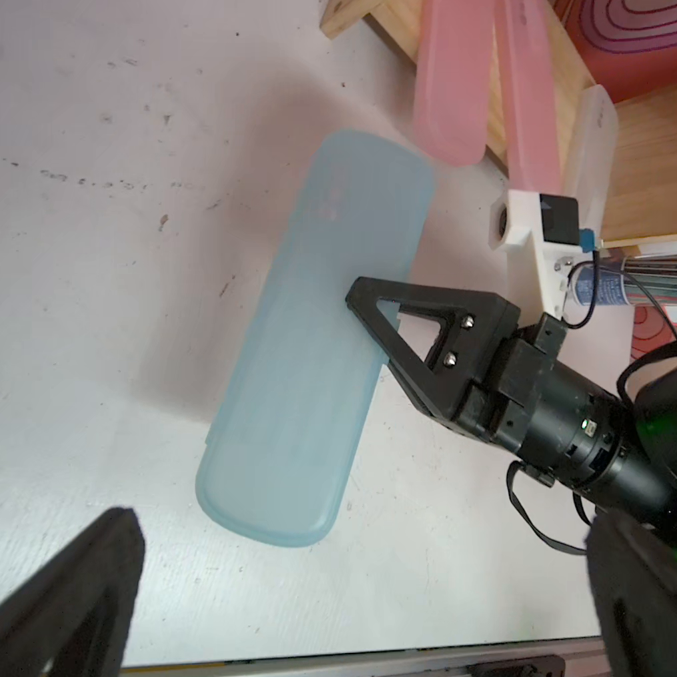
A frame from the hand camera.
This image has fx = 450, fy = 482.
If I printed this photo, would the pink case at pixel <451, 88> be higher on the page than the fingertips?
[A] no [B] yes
[B]

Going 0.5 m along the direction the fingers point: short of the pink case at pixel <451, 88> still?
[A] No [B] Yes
[A]

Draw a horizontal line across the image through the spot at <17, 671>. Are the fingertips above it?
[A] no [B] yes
[B]

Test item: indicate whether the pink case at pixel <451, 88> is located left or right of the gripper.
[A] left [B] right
[B]

